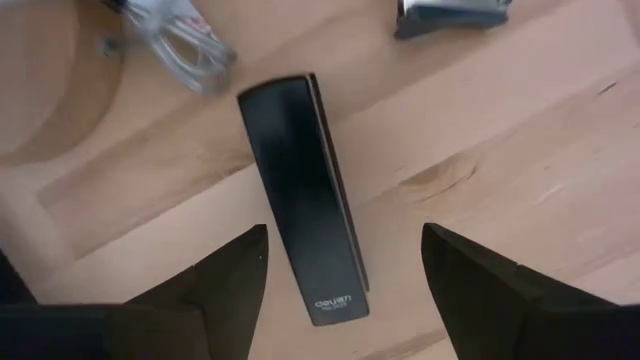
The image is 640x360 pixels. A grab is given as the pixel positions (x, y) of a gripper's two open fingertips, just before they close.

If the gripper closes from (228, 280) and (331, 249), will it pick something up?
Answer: No

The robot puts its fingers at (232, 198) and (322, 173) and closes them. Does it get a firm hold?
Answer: No

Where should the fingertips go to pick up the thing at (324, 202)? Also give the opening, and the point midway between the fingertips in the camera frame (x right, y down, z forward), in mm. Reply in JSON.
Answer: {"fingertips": [[262, 217], [365, 191]], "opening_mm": 51, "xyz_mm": [-2, 10, 156]}

